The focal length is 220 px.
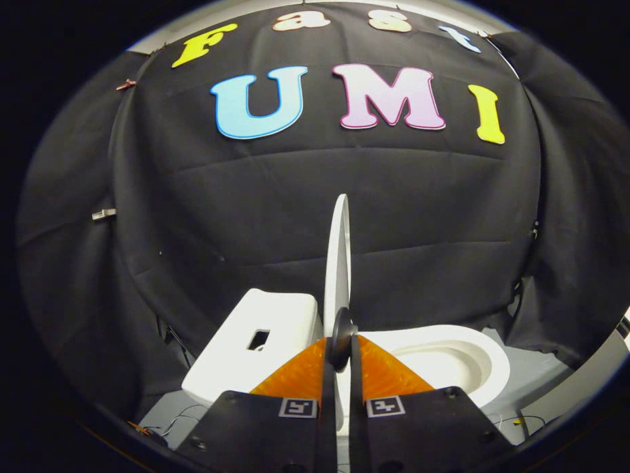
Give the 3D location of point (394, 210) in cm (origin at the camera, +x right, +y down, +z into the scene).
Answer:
(25.4, -9.7, 68.1)

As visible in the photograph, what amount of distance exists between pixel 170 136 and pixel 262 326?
760 millimetres

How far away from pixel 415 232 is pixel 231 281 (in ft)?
2.204

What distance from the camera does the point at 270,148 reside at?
0.626 meters

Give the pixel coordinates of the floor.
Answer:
(534, 386)

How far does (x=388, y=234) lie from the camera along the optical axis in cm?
70.2

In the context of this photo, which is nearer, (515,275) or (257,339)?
(257,339)

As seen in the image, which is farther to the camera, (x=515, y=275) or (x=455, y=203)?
(x=515, y=275)

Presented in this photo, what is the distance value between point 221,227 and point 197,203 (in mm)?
125

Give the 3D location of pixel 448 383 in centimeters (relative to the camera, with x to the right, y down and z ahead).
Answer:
(35.2, 46.2, 39.8)

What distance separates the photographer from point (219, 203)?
0.661 m

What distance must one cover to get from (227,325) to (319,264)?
0.403 meters

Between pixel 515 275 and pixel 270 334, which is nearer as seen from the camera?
pixel 270 334

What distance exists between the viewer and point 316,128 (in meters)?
0.614

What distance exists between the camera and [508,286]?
2.559ft

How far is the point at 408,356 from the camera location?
503 mm

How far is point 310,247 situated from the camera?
0.705m

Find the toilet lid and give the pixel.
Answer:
[338,260]

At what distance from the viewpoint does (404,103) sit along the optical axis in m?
0.573
